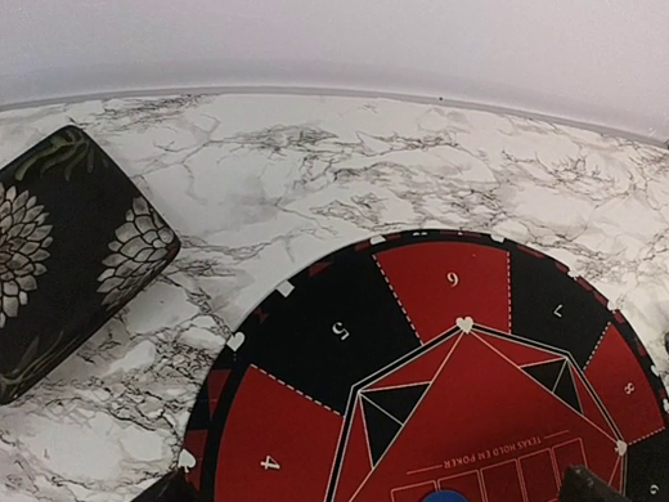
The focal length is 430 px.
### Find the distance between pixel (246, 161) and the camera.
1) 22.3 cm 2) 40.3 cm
2

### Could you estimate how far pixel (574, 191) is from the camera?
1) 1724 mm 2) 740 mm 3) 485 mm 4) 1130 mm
3

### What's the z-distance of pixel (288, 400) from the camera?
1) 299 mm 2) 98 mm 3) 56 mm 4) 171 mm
1

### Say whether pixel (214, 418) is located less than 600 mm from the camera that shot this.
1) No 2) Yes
2

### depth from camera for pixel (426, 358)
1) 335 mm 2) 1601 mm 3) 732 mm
1

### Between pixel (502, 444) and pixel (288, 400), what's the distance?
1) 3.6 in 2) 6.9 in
2

